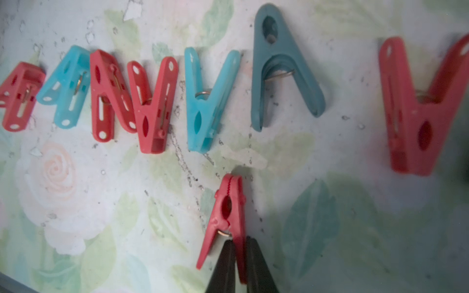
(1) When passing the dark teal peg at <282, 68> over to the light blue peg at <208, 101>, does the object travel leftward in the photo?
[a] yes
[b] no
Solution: a
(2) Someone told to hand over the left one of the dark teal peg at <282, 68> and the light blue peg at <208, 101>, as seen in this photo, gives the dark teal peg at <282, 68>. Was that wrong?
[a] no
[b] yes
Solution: b
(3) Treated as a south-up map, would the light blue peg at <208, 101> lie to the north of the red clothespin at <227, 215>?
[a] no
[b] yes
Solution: a
